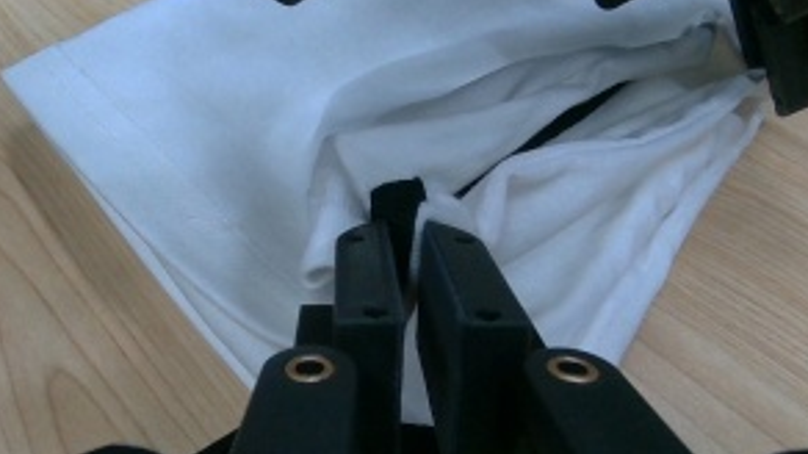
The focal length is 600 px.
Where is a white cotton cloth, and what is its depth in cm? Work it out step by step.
Position in the image: (233, 109)
Edge pixels: (66, 160), (757, 123)
Span in pixels = √((757 − 66)² + (160 − 123)²) = 692 px
Real span ≈ 21.0 cm
Depth = focal length × real span ÷ span in pixels = 600 × 21.0 ÷ 692 = 18.2 cm
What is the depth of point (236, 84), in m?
0.19
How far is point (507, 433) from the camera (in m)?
0.08
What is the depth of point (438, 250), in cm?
9.8
